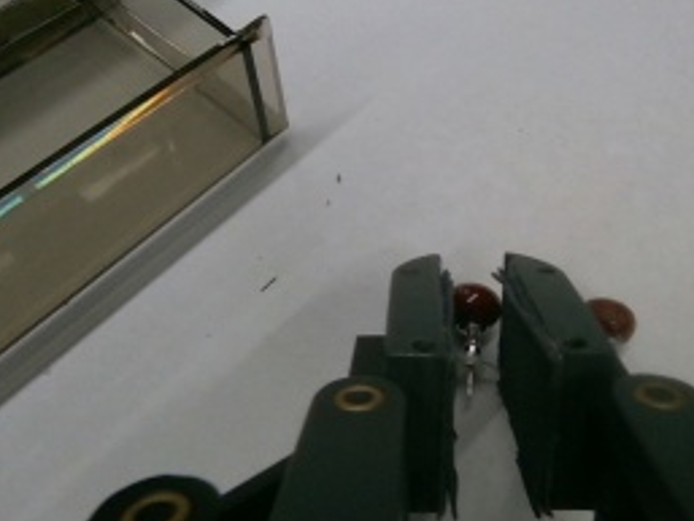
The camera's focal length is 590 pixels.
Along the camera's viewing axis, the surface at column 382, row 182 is one hundred thirty millimetres out.
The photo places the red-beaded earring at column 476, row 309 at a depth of ninety-three millimetres.
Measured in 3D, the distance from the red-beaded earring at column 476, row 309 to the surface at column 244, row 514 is forty-eight millimetres.
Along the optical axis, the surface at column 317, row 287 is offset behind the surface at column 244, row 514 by fifty-eight millimetres.
